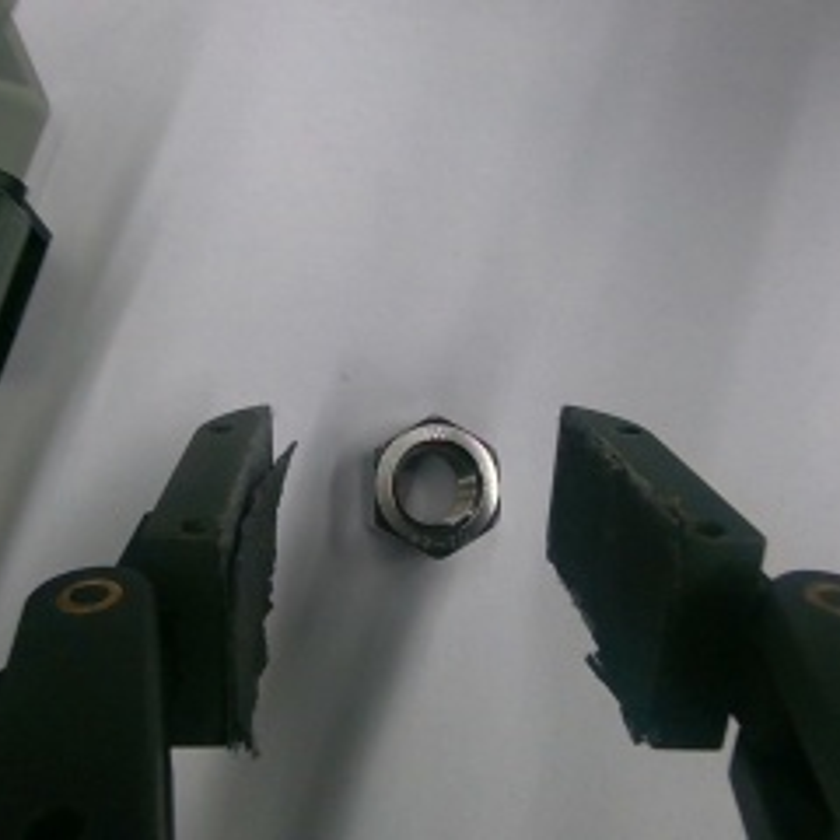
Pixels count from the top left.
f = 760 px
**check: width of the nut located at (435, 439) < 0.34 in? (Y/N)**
N

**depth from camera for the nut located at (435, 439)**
0.123 m

